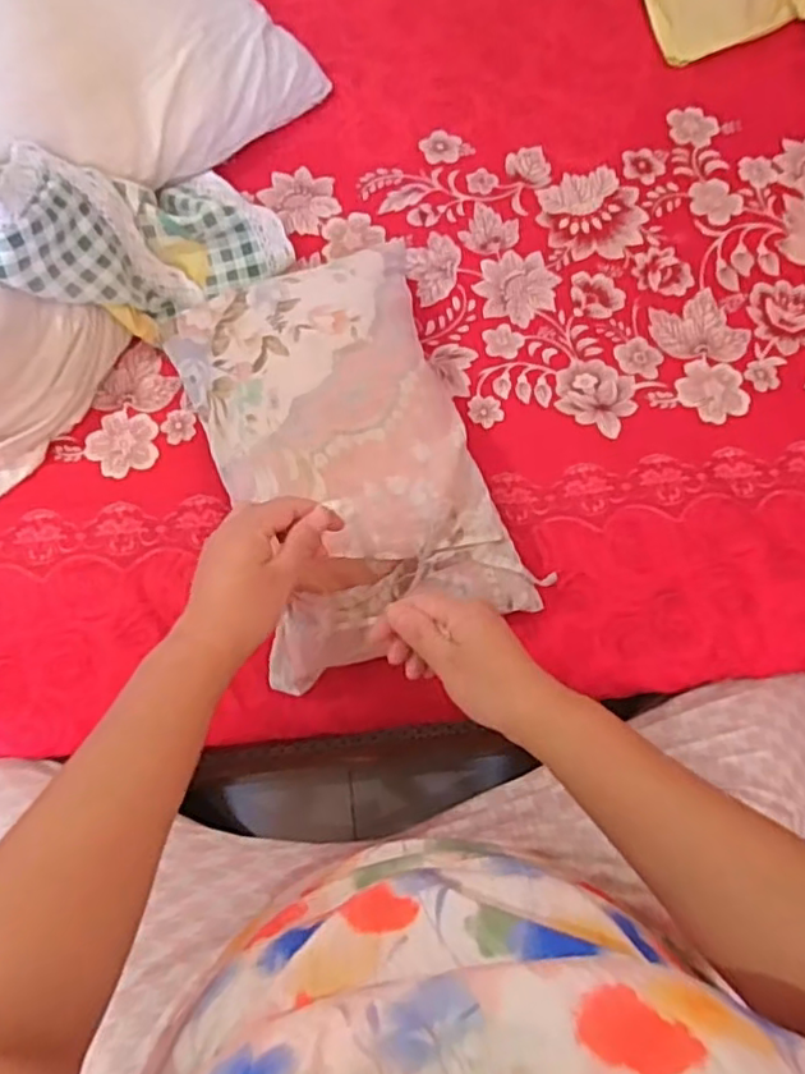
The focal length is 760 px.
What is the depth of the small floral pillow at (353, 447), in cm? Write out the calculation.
Opposite edges: (248, 287), (379, 653)
Actual size ≈ 33.8 cm
Size in the image = √((379 - 248)² + (653 - 287)²) = 389 px
Distance from the camera = focal length × actual size / size in the image = 760 × 33.8 / 389 = 66.0 cm
